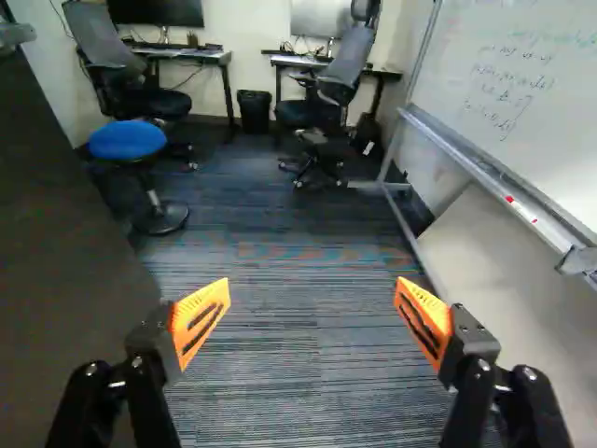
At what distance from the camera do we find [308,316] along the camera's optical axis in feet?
3.510

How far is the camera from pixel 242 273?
1207mm

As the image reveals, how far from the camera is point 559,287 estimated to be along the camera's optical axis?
0.714 meters

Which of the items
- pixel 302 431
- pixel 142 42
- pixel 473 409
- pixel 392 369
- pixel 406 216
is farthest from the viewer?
pixel 142 42

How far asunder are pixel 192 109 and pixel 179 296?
8.189ft

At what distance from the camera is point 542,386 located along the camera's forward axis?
9.1 cm

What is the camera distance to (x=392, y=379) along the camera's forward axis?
35.96 inches

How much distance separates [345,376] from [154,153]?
1304 mm

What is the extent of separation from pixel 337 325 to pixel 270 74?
2643 millimetres

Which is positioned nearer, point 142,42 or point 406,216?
point 406,216

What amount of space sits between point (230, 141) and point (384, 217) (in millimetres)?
1812

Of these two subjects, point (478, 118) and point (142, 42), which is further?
point (142, 42)

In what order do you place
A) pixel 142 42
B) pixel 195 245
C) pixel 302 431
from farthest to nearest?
pixel 142 42 > pixel 195 245 > pixel 302 431

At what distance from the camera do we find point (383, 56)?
95.28 inches

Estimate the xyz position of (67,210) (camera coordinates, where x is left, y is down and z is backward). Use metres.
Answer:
(0.607, -0.057, -0.549)

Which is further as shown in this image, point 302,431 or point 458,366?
point 302,431

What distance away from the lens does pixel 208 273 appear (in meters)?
1.186

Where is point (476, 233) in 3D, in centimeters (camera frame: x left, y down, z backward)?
(-80.8, 0.4, -105.8)

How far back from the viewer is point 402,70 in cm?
211.4

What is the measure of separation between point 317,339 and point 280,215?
0.882 meters

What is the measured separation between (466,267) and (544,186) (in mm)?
527

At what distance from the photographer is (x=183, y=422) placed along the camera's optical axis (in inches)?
29.58

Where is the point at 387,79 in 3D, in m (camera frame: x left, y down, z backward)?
(-0.866, -1.652, -2.387)
